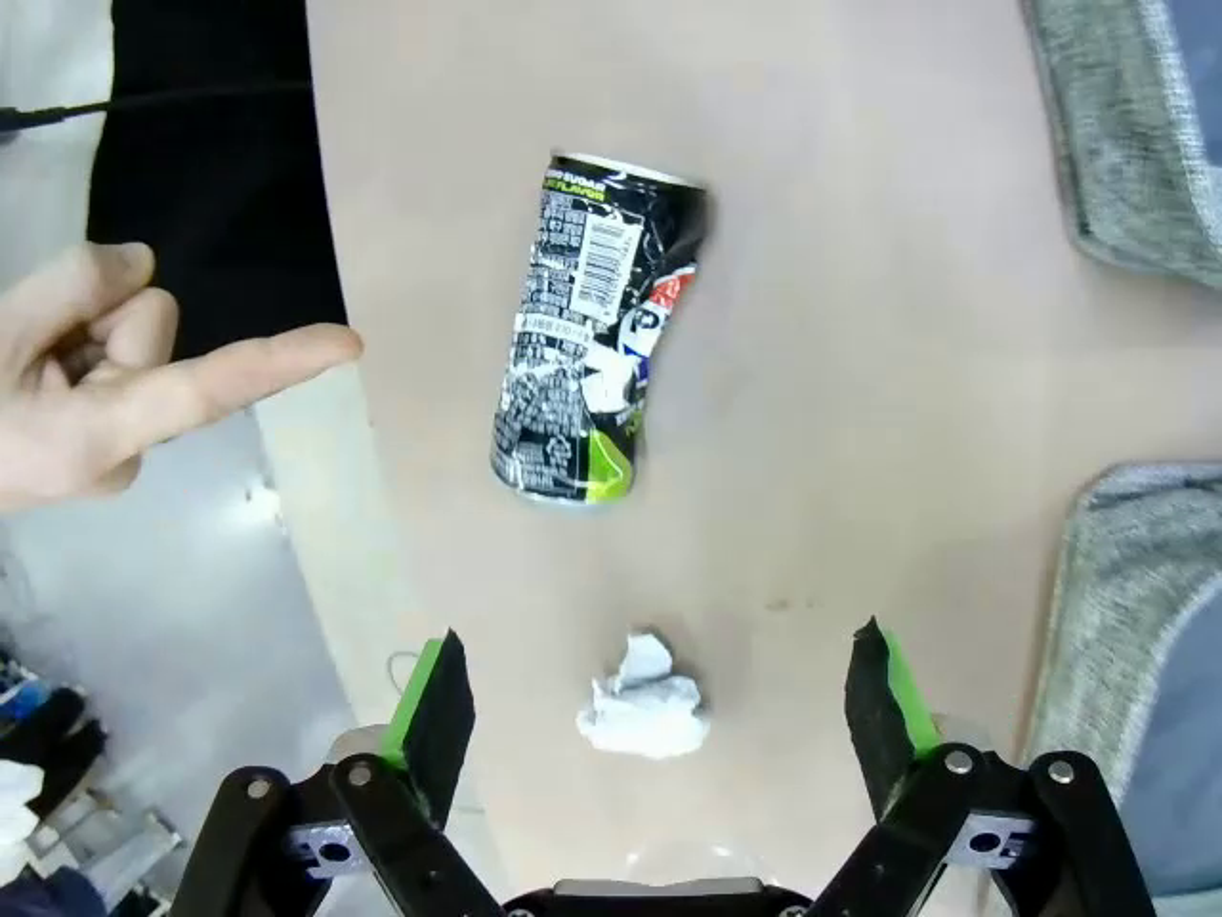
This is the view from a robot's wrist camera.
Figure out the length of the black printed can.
roughly 10.6 cm
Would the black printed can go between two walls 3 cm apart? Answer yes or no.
no
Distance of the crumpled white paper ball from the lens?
roughly 26.1 cm
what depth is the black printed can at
roughly 21.3 cm
